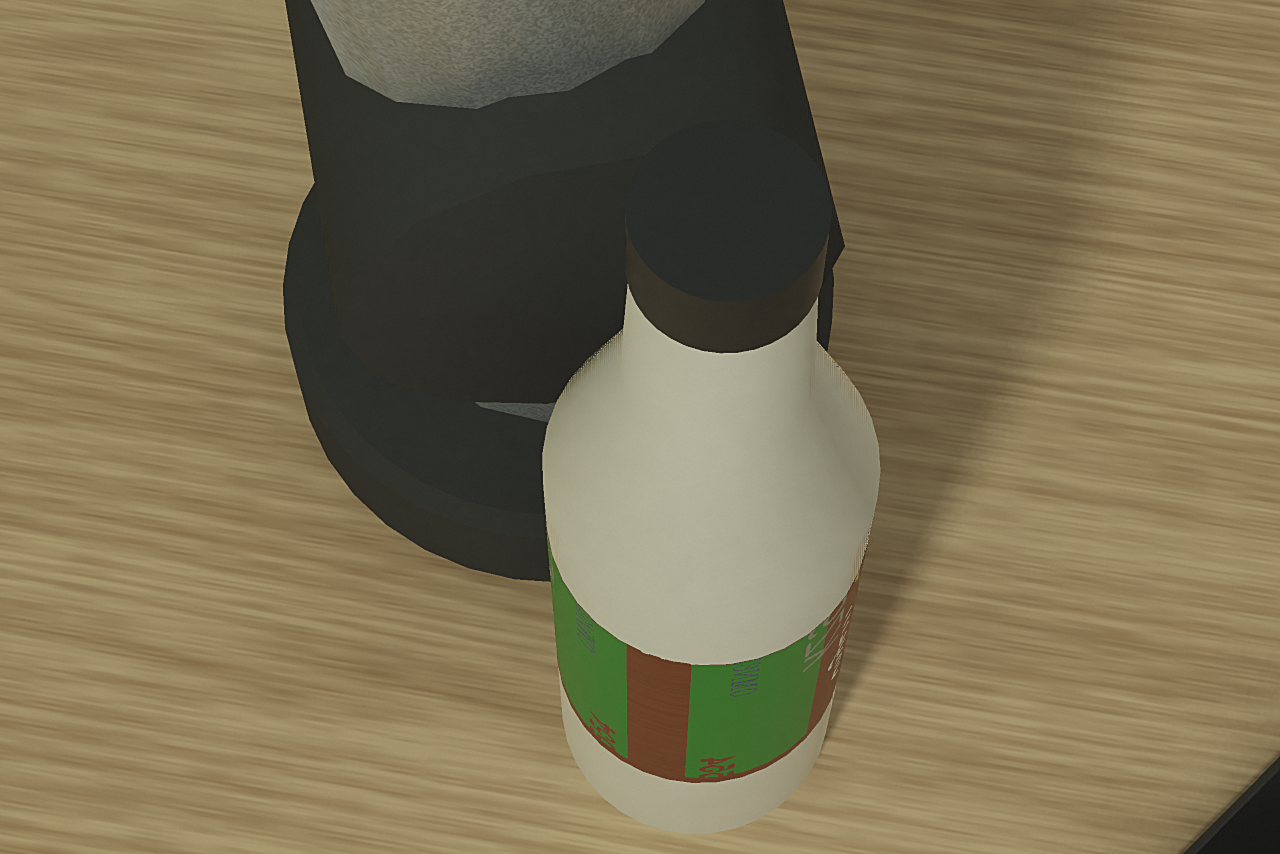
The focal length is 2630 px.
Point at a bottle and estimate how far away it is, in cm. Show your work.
Location: (709, 493)
Endpoints: (544, 488), (879, 465)
Size in the image = √((879 - 544)² + (488 - 465)²) = 336 px
Real size ≈ 5.9 cm
Distance from the camera = focal length × real size / size in the image = 2630 × 5.9 / 336 = 46.2 cm
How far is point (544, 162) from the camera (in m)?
0.449
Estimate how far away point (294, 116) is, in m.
0.654
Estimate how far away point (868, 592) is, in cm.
60.3
